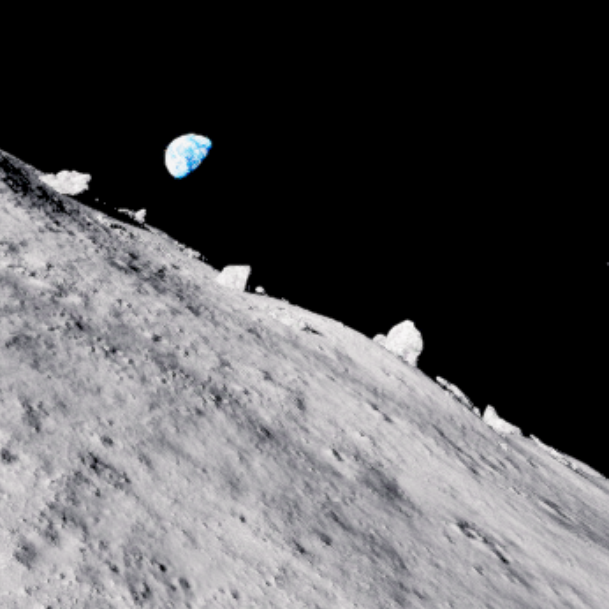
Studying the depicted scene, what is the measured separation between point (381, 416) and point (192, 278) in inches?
942

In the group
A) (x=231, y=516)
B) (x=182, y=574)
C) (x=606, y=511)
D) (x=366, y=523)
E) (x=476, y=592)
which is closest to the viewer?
(x=182, y=574)

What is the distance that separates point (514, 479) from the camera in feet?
87.6

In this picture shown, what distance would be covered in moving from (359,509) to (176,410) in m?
5.60

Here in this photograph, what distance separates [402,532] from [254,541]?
189 inches

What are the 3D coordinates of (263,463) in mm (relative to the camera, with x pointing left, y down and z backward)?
(942, 4170, -14750)

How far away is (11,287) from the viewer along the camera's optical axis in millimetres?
20429

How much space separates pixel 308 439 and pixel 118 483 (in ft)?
26.6

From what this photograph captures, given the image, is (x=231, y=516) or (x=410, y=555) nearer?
(x=231, y=516)

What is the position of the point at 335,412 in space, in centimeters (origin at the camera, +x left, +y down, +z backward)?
(-142, 452, -2295)

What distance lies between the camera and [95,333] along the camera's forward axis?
64.2 ft

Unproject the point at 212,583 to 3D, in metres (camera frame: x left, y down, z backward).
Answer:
(1.38, 4.45, -9.11)

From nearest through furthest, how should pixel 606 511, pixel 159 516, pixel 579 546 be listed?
pixel 159 516, pixel 579 546, pixel 606 511

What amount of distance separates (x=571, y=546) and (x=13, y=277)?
22.1 metres

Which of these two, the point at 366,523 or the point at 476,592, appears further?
the point at 366,523

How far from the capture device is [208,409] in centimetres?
1707

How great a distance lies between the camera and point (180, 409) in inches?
636

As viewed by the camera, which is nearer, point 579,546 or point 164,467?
point 164,467

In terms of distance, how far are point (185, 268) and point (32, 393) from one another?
119 ft

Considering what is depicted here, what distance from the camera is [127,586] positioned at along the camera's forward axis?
8.33 meters

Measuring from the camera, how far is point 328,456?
17328 millimetres

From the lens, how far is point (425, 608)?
1072cm

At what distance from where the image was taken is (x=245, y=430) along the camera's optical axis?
1664 cm
